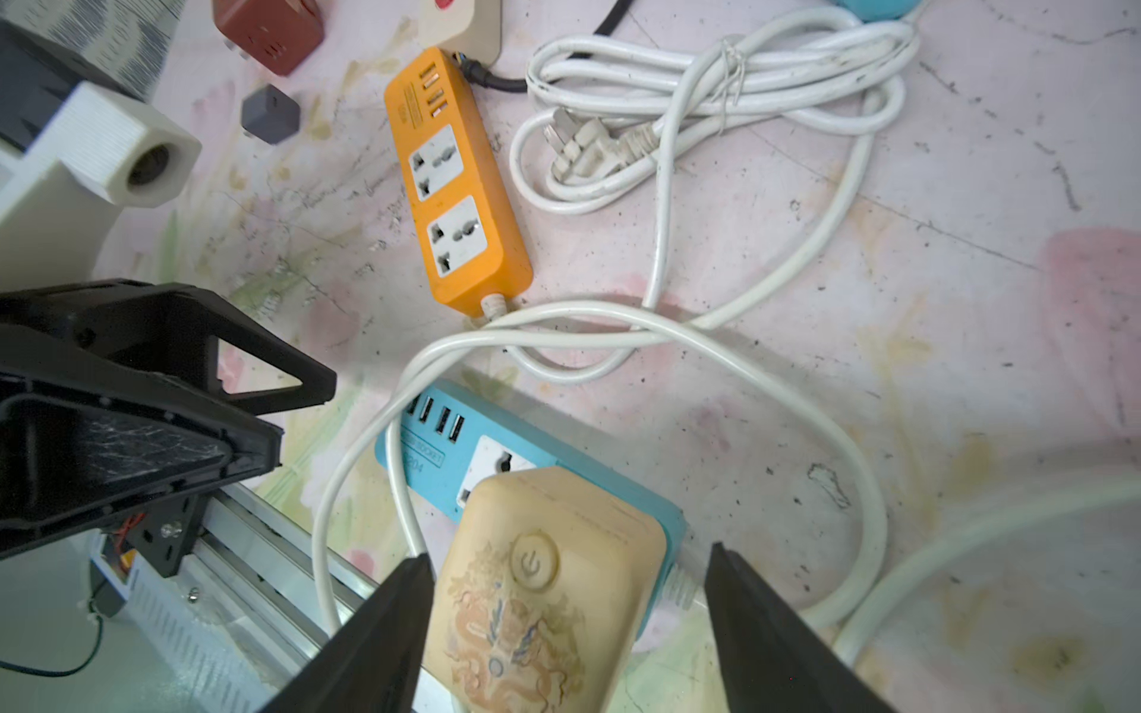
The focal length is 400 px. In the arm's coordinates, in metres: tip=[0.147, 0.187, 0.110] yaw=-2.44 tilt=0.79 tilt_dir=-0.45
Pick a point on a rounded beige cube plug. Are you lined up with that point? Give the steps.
Rounded beige cube plug: pixel (536, 592)
Spot straight below the gripper: (582, 565)
Gap right in the image: about -0.013 m
Gap up in the image: about -0.007 m
Image right, in the arm's axes = (cos(yaw), sin(yaw)) = (cos(-2.44), sin(-2.44)) = (-0.764, -0.645)
Image up, in the arm's axes = (-sin(yaw), cos(yaw)) = (0.645, -0.764)
Move = gap right * image right + gap up * image up = -0.013 * (-0.764, -0.645) + (-0.007) * (0.645, -0.764) = (0.005, 0.014) m
Target = tip + move = (0.147, 0.187) + (0.005, 0.014) = (0.152, 0.201) m
Length of the move = sqrt(0.005^2 + 0.014^2) = 0.015 m
Lined up (within 0.02 m)? 0.015 < 0.02, so yes
